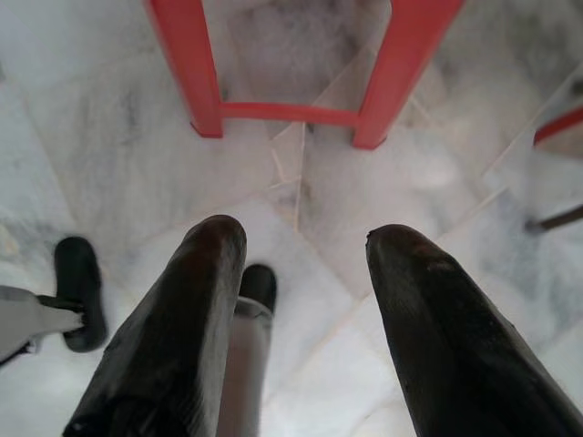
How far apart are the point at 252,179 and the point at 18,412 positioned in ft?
1.87

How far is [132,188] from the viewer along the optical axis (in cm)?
65.3

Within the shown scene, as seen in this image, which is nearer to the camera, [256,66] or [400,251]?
[400,251]

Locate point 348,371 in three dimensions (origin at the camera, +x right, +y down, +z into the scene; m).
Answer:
(0.106, 0.285, 0.640)

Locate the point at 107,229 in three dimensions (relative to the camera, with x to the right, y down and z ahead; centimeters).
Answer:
(-31.7, 3.7, 65.0)

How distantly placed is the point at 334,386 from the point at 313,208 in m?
0.31

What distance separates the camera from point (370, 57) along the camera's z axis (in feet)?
2.18

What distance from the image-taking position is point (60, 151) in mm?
655

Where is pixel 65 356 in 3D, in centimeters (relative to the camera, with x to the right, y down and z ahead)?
(-38.8, 25.8, 64.1)

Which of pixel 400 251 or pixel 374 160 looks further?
pixel 374 160

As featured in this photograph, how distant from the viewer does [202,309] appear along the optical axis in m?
0.06

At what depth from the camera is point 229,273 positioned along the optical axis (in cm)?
8.1

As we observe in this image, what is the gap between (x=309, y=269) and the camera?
0.65 meters

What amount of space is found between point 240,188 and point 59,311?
33.8cm

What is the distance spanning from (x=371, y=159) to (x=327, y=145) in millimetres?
82

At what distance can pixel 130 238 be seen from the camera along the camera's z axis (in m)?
0.65

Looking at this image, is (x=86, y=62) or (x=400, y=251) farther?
(x=86, y=62)

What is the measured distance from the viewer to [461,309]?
0.207 feet

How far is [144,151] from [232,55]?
23.4 centimetres

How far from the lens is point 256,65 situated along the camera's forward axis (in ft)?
2.18

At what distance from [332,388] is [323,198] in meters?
0.33
